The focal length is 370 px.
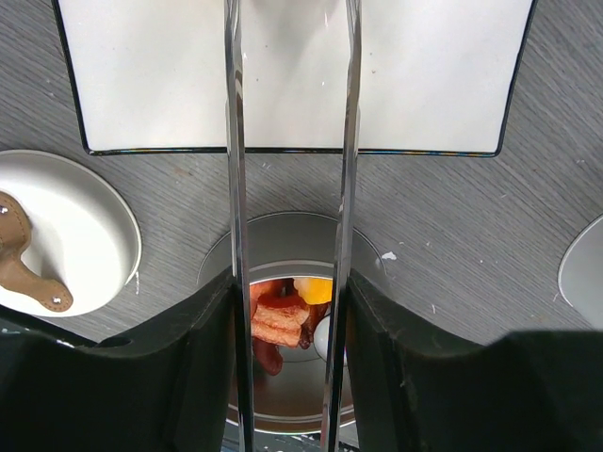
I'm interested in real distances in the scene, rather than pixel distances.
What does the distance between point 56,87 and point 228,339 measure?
0.168 metres

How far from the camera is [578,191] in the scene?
23.7 centimetres

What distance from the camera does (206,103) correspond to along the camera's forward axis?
7.21 inches

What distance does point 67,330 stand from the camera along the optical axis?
279mm

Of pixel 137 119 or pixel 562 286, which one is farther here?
pixel 562 286

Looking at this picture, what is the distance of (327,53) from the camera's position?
0.585 feet

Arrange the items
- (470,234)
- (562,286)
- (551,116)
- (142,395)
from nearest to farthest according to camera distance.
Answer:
(142,395) → (551,116) → (470,234) → (562,286)

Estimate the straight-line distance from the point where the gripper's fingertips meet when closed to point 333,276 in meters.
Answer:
0.036

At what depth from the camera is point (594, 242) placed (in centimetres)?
25.2

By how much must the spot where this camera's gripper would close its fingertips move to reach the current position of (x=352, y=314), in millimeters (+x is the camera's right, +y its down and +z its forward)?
(19, 7, -40)

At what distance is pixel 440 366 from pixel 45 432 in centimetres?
4.4

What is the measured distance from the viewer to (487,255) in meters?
0.260

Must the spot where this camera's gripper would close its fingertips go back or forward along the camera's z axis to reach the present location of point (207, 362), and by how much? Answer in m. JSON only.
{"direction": "back", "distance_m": 0.061}

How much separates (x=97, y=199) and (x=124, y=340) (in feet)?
0.527

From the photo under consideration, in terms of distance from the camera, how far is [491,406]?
4.0cm

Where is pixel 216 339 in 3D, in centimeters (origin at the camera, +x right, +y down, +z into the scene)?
(-2.1, 2.9, 9.7)

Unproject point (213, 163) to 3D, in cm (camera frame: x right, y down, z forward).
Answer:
(-4.8, -3.9, 21.5)

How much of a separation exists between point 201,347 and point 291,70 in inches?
5.72

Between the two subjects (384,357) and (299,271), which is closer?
(384,357)

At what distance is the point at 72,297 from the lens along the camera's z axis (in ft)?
0.754

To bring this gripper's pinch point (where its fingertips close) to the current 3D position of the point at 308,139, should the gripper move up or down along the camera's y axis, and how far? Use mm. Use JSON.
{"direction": "up", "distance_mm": 65}

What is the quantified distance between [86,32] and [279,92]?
90mm

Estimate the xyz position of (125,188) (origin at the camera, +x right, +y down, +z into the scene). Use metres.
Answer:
(-0.102, -0.025, 0.221)

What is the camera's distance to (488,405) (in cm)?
4.1

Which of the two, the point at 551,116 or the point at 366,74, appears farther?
the point at 551,116

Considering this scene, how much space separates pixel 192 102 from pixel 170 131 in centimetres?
1.8

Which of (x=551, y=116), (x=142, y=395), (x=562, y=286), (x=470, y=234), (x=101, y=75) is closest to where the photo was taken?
(x=142, y=395)
